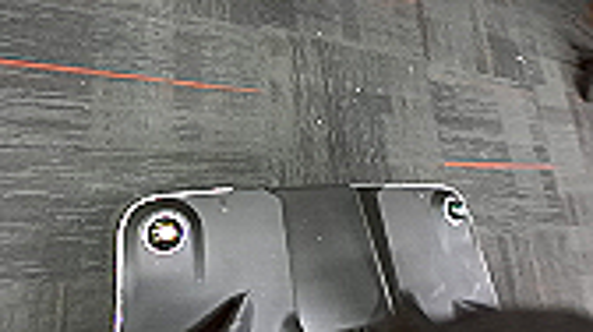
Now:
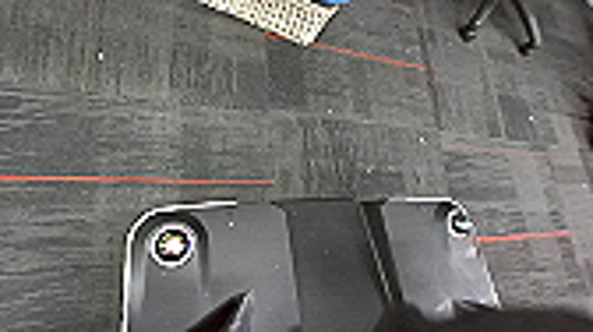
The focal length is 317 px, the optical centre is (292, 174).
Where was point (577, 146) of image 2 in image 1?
[563, 89]
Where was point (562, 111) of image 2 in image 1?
[551, 55]
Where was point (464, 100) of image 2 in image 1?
[453, 36]
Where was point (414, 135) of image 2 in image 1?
[403, 63]
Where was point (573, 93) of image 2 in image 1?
[564, 40]
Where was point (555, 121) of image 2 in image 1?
[544, 64]
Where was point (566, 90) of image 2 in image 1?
[557, 36]
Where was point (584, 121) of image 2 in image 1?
[573, 68]
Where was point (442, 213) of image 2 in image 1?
moved
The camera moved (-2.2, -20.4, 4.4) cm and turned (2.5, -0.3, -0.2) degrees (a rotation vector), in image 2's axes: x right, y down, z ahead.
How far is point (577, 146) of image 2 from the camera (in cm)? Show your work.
In image 1: (563, 89)
Lens distortion: small
With the camera's turn undone = (563, 89) rotated by (-2.5, 0.3, 0.2) degrees = (563, 104)
Disparity in y = 104 - 146 = -42 px
Pixels from centre = 104 - 174 = -70 px
Depth = (focal length * move down - pixels from centre * move ahead) / disparity = (317 * (-20.4) - (-70) * 4.4) / (-42) = (-6466.8 - (-308)) / (-42) = -6158.8 / (-42) = 146.6 cm
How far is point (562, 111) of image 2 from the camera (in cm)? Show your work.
In image 1: (551, 55)
Lens distortion: small
With the camera's turn undone = (551, 55) rotated by (-2.5, 0.3, 0.2) degrees = (550, 71)
Disparity in y = 71 - 111 = -40 px
Pixels from centre = 71 - 174 = -103 px
Depth = (focal length * move down - pixels from centre * move ahead) / disparity = (317 * (-20.4) - (-103) * 4.4) / (-40) = (-6466.8 - (-453.2)) / (-40) = -6013.6 / (-40) = 150.3 cm
